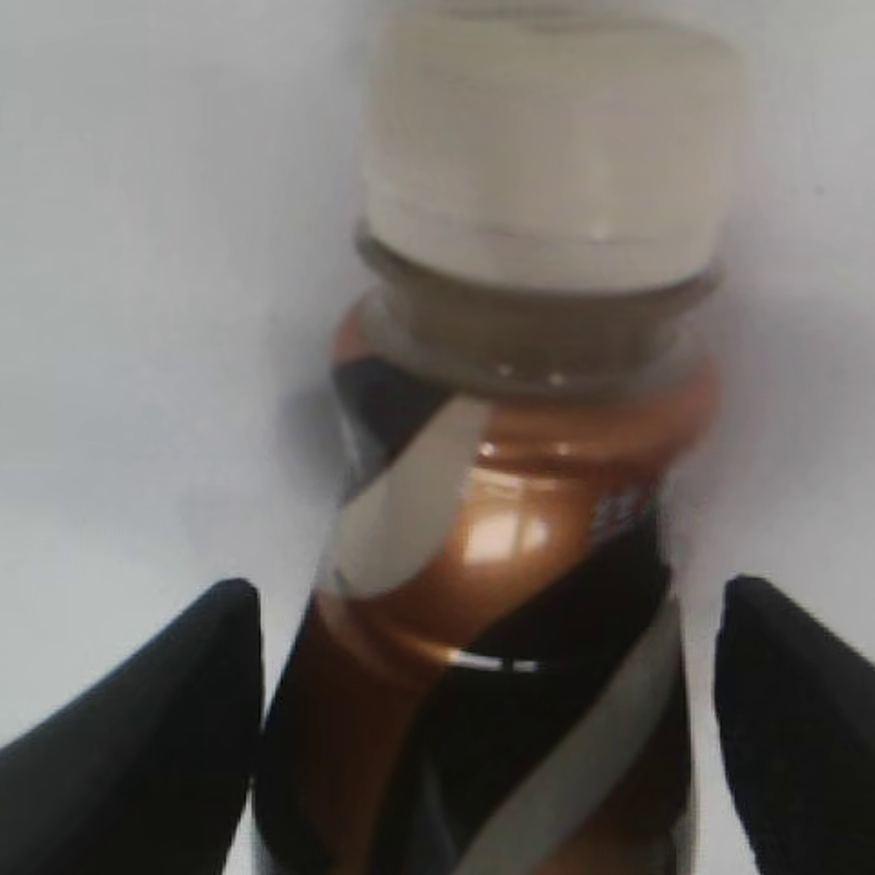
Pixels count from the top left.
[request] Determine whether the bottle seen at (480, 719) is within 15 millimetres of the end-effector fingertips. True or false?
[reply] False.
